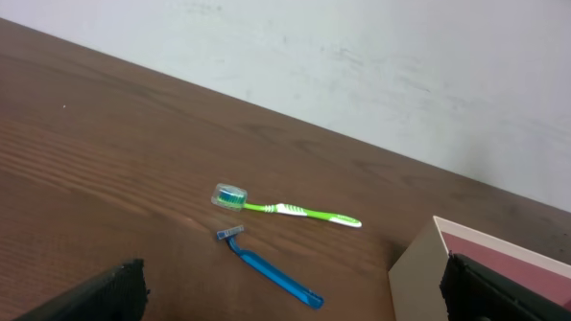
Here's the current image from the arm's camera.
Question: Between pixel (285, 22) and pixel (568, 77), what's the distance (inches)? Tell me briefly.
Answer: Close to 20.2 inches.

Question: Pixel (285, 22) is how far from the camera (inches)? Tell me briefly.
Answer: Close to 20.9 inches.

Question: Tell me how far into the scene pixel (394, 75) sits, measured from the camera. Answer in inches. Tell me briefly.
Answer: Maybe 22.2 inches.

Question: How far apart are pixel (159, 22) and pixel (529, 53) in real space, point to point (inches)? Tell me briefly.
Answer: roughly 25.3 inches

